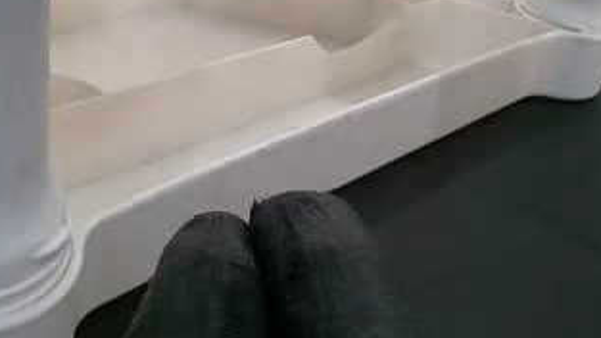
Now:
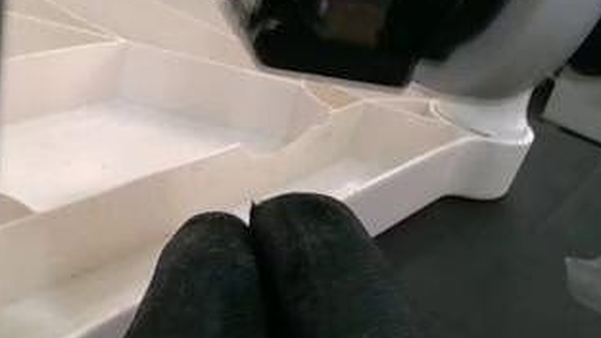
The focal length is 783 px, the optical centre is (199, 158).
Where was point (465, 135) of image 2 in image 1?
[553, 30]
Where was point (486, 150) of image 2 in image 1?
[576, 47]
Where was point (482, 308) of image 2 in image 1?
[574, 201]
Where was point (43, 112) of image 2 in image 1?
[112, 14]
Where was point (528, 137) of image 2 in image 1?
out of view
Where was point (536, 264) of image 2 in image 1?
out of view
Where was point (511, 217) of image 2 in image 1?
out of view
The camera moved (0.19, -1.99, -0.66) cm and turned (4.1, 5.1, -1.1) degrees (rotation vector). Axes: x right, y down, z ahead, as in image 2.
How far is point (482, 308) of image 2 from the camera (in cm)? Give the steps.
Match in image 1: (574, 201)
Lens distortion: small
Without the rotation = (574, 201) rotated by (-4.1, -5.1, 1.1) degrees = (492, 261)
Shift in y = 261 - 308 = -47 px
Pixels from centre = 261 - 158 = 103 px
Depth = (focal length · move down - pixels from centre · move ahead) / shift = (783 · (-1.99) - 103 · (-0.66)) / (-47) = (-1558.17 - (-67.98)) / (-47) = -1490.19 / (-47) = 31.7 cm
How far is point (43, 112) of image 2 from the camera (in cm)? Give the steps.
Match in image 1: (112, 14)
Lens distortion: small
Without the rotation = (112, 14) rotated by (-4.1, -5.1, 1.1) degrees = (44, 67)
Shift in y = 67 - 112 = -45 px
Pixels from centre = 67 - 158 = -91 px
Depth = (focal length · move down - pixels from centre · move ahead) / shift = (783 · (-1.99) - (-91) · (-0.66)) / (-45) = (-1558.17 - 60.06) / (-45) = -1618.23 / (-45) = 36.0 cm
